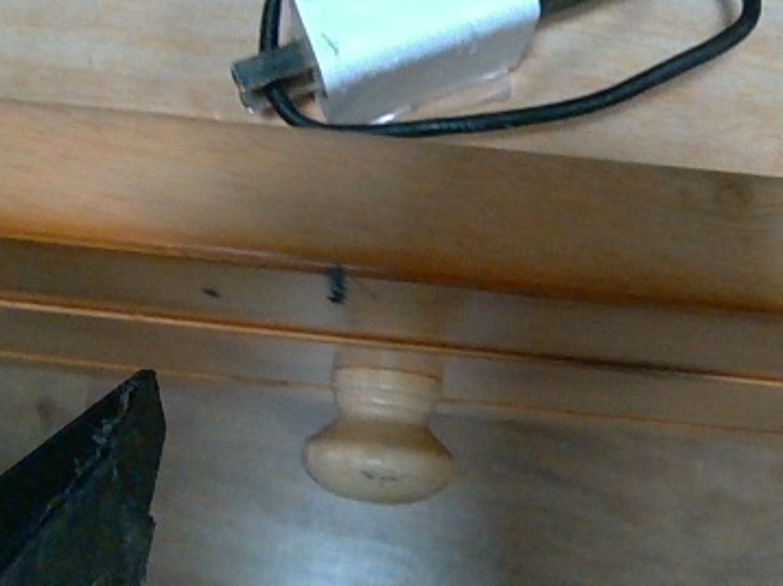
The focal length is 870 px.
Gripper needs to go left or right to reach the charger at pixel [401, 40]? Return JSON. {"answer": "left"}
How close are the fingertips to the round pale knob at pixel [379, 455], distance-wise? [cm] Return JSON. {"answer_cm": 3.2}
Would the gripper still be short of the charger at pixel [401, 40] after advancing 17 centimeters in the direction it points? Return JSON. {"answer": false}
